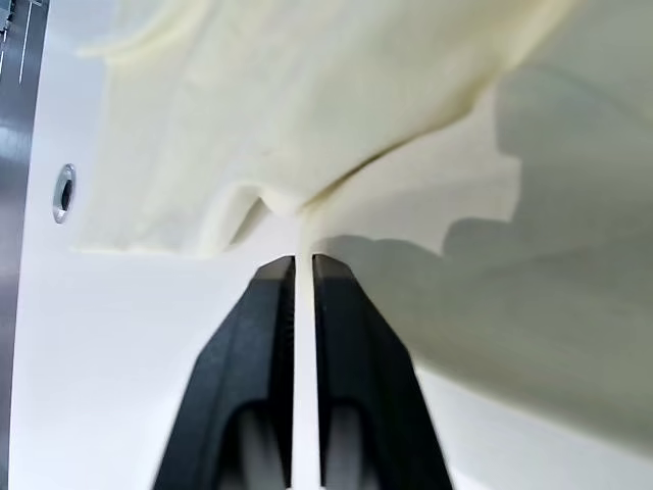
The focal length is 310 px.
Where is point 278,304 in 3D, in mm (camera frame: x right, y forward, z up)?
(-11, 70, -11)

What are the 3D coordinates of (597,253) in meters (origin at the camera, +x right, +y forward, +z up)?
(0.063, 0.072, 0.001)

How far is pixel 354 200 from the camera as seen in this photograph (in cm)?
10.1

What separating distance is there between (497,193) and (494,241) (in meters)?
0.013

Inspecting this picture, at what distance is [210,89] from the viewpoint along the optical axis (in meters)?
0.166

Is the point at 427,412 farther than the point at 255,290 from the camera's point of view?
No

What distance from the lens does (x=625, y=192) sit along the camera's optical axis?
70 mm

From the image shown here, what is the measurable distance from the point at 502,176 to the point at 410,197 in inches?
0.96

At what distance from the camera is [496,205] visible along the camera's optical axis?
0.084 meters

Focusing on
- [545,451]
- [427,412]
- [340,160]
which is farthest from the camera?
[340,160]

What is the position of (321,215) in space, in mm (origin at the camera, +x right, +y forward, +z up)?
(-1, 107, 15)

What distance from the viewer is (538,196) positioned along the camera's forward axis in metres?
0.079

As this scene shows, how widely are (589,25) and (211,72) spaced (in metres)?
0.160

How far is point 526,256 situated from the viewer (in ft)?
0.260

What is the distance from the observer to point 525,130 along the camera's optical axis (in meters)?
0.081

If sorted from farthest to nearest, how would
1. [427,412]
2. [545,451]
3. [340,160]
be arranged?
[340,160], [545,451], [427,412]

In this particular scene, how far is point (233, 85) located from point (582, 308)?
0.164 m

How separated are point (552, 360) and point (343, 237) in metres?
0.065

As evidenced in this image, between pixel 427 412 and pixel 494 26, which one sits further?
pixel 494 26

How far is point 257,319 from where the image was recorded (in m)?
0.067

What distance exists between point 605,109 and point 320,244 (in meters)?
0.081

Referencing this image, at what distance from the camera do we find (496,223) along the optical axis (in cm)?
8.3

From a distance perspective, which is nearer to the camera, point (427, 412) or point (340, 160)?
point (427, 412)
